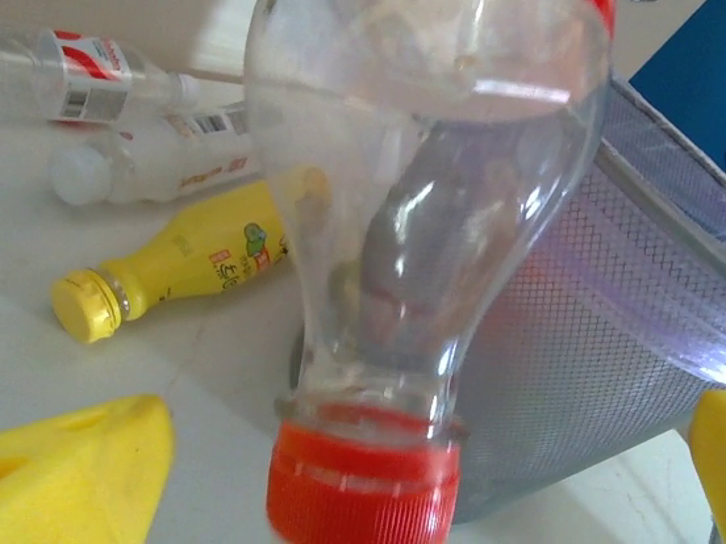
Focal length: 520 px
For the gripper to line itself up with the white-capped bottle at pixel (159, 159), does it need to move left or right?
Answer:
left
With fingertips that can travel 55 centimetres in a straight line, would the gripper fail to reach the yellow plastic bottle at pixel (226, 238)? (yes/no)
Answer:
no
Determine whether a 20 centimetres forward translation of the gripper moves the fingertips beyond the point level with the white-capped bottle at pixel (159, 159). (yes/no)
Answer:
no
